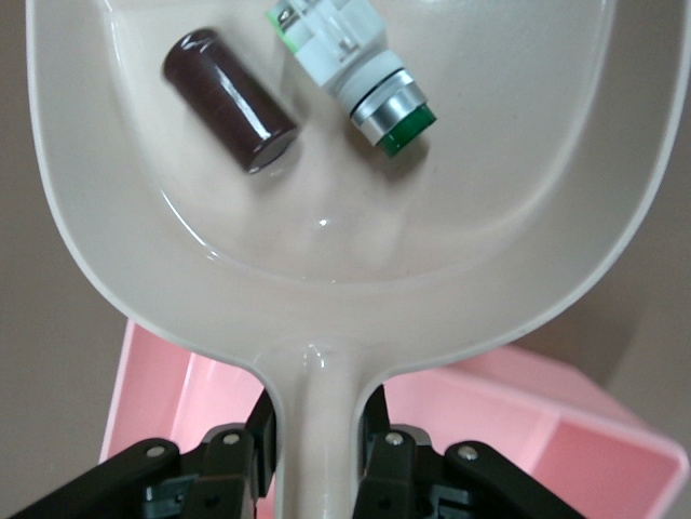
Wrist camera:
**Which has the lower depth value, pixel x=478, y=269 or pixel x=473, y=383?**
Pixel x=478, y=269

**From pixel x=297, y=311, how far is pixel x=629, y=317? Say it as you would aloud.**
Two hundred eighty-one millimetres

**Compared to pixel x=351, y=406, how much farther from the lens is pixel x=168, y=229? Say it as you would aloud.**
Forty-one millimetres

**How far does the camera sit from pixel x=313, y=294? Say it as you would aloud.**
One hundred seventy-eight millimetres

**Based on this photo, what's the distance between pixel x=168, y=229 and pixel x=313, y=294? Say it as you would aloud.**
Sixty-seven millimetres

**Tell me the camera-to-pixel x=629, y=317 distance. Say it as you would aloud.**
Three hundred eighteen millimetres

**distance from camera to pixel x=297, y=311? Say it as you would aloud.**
One hundred sixty-six millimetres

